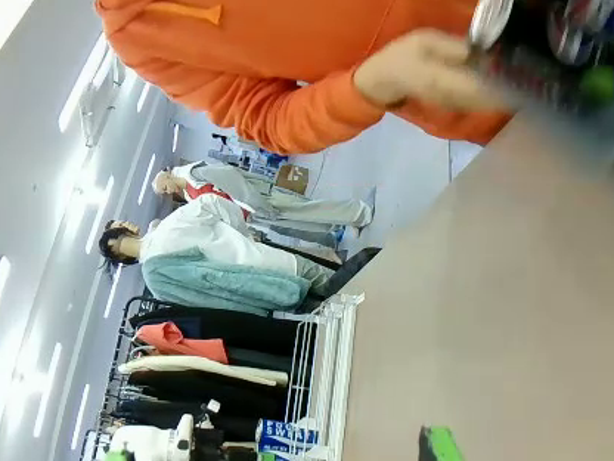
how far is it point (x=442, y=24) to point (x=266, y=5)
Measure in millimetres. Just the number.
197
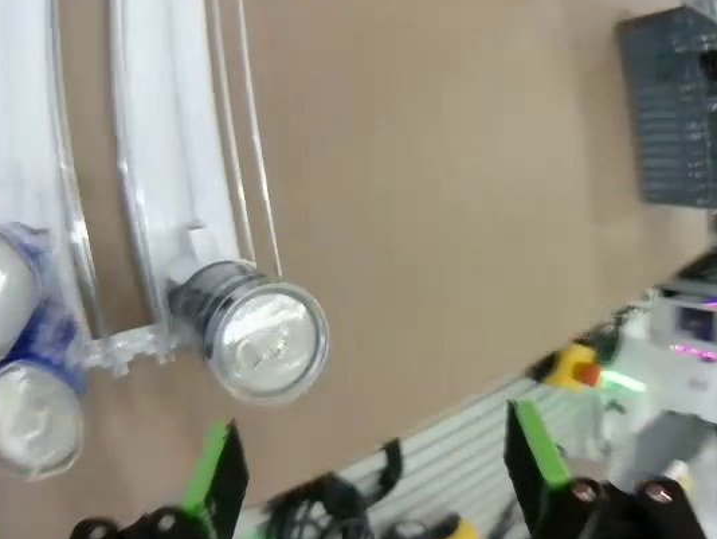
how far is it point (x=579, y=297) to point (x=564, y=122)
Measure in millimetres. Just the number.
218
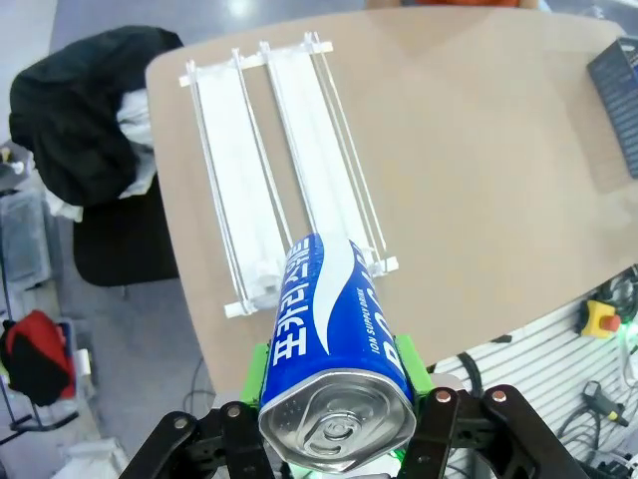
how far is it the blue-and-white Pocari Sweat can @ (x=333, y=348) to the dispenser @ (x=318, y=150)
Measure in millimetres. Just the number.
433
